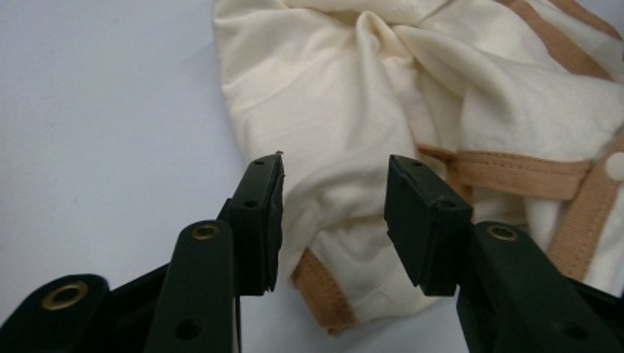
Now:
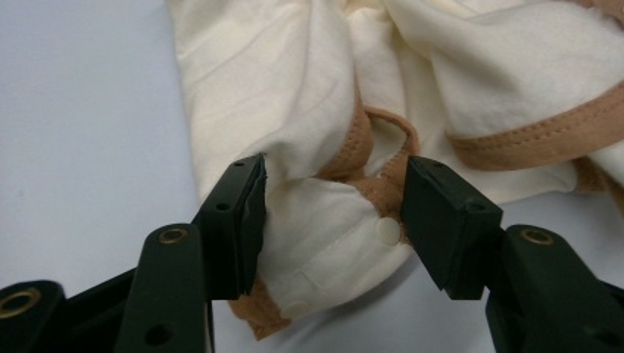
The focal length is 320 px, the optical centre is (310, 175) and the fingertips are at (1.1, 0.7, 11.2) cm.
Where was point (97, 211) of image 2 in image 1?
[145, 219]
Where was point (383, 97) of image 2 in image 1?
[417, 130]
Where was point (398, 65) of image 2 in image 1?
[426, 105]
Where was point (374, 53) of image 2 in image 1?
[408, 95]
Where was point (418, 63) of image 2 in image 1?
[448, 101]
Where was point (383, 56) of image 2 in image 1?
[415, 97]
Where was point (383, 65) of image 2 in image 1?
[415, 105]
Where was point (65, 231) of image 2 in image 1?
[114, 236]
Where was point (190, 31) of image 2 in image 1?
[237, 64]
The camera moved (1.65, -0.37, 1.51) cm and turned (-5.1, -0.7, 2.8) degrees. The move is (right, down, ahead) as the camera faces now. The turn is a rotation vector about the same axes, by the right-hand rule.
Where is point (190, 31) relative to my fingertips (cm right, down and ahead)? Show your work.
Same point in image 1: (237, 64)
Lens distortion: small
With the camera's turn undone = (237, 64) rotated by (5.1, 0.7, -2.8) degrees = (232, 35)
Disparity in x = 232 - 190 = 42 px
Pixels from centre = 232 - 310 = -78 px
Depth = (focal length * move right - pixels from centre * move ahead) / disparity = (320 * 1.65 - (-78) * 1.51) / 42 = (528 - (-117.78)) / 42 = 645.78 / 42 = 15.4 cm
Right of the camera = (x - centre x) * depth / focal length = (190 - 310) * 15.4 / 320 = -5.8 cm
Down from the camera = (y - centre y) * depth / focal length = (31 - 175) * 15.4 / 320 = -6.9 cm
Offset = (right, down, depth) - fingertips = (-5.8, -6.9, 15.4) - (1.1, 0.7, 11.2) = (-6.9, -7.6, 4.2) cm
Between the fingers? no
